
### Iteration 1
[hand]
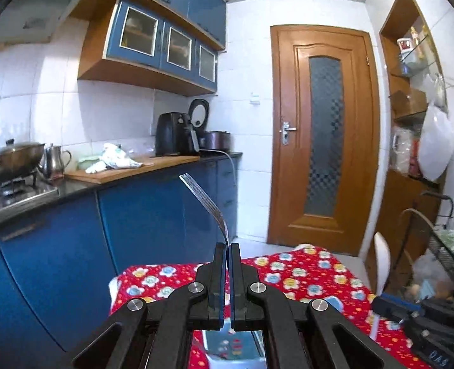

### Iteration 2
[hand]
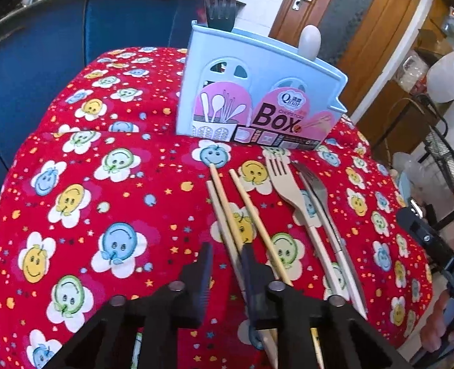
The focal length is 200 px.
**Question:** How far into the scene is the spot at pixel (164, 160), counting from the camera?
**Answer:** around 0.16 meters

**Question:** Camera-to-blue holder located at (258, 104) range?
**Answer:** around 0.17 meters

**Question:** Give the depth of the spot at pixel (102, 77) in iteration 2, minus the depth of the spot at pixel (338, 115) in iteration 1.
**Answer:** -1.02 meters

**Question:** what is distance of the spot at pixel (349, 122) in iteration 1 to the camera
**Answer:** around 1.22 meters

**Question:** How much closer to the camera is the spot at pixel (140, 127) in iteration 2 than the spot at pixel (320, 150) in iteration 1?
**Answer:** 1.16 meters

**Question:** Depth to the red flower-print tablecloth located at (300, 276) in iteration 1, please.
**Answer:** around 0.42 meters

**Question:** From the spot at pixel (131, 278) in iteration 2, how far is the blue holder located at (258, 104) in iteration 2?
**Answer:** around 0.17 meters

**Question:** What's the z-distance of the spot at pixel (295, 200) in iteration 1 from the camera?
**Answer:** around 1.50 meters

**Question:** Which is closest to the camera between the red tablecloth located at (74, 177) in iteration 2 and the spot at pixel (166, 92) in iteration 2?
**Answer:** the red tablecloth located at (74, 177) in iteration 2

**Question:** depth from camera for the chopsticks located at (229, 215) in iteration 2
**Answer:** around 0.14 meters

